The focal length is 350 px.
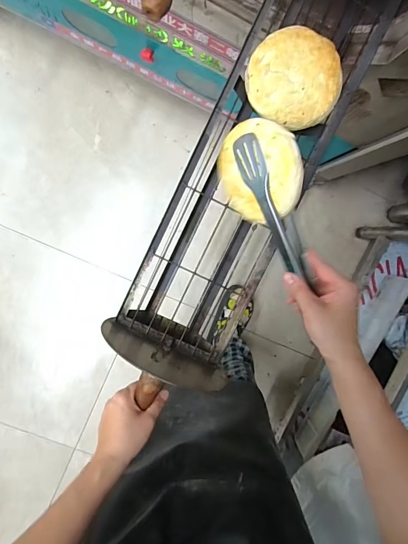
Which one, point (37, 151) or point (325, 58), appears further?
point (37, 151)

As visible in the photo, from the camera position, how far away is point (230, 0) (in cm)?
53.3

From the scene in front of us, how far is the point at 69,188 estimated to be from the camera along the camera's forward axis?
112.2cm

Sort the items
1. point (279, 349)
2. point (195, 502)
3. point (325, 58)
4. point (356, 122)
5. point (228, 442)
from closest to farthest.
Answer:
point (325, 58) → point (195, 502) → point (228, 442) → point (356, 122) → point (279, 349)

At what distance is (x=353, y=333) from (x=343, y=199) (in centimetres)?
92.2

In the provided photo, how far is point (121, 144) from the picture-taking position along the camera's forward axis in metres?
1.117

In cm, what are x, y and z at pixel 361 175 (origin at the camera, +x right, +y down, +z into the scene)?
(52.6, -32.4, 117.1)

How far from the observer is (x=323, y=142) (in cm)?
49.3

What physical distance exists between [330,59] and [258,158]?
6.98 inches

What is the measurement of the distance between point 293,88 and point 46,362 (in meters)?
1.105

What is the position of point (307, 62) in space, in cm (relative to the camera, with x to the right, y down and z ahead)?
(12.9, -26.0, 43.4)

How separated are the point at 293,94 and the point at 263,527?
56.6 centimetres

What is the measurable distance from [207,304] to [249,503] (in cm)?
29.4

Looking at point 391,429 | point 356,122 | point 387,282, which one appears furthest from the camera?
point 387,282

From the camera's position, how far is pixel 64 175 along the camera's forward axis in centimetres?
110.9

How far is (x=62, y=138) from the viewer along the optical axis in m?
1.088

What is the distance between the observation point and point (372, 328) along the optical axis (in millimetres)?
1026

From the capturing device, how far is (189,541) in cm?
46.1

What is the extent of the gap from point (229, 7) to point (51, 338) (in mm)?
1046

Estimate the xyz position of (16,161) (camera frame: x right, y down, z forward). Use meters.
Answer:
(-0.583, -0.344, 1.087)

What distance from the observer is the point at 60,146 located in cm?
109.2

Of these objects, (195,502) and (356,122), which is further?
(356,122)
